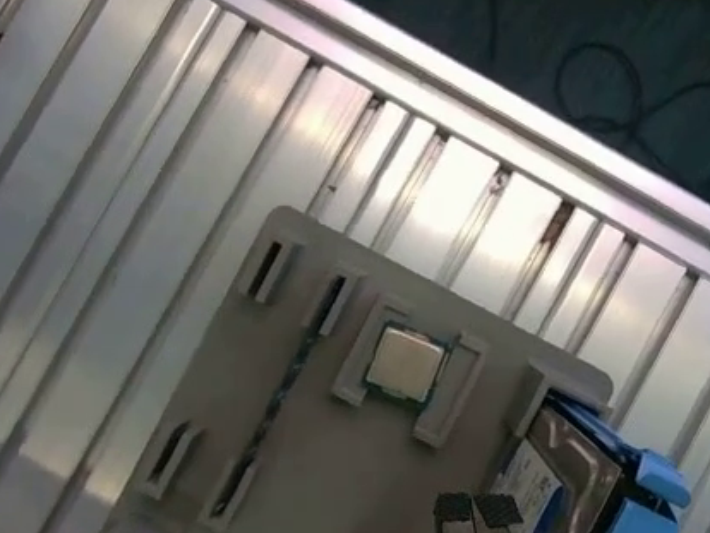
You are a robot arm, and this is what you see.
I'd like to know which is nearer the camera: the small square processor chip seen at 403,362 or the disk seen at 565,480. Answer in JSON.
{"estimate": "disk"}
